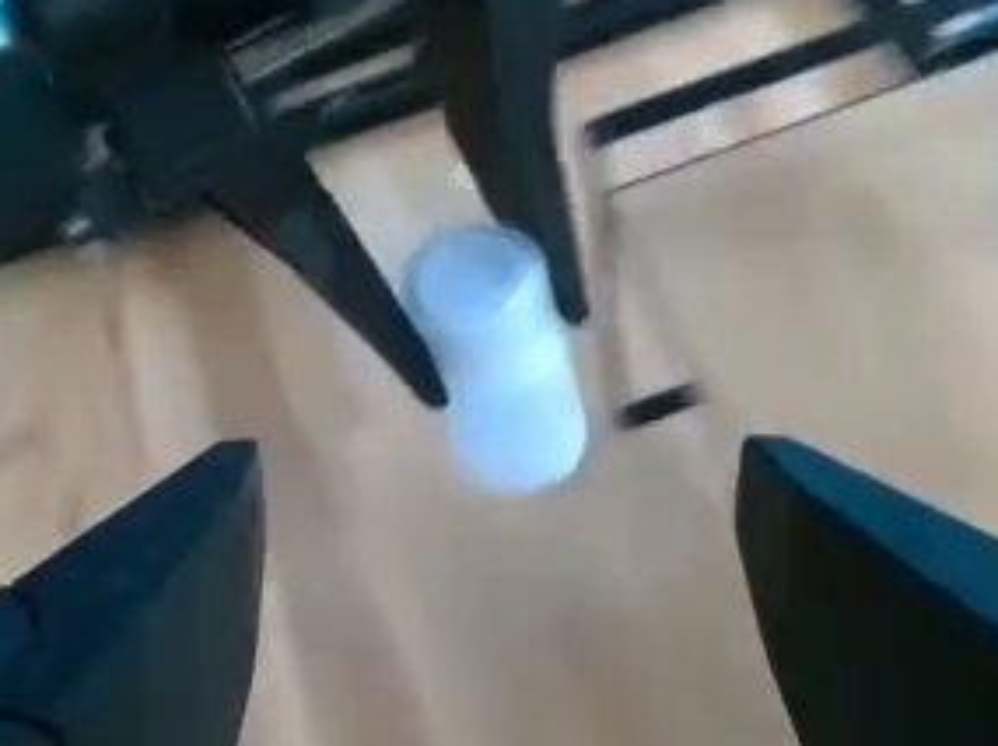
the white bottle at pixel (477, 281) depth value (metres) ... 0.24
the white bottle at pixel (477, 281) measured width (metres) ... 0.03
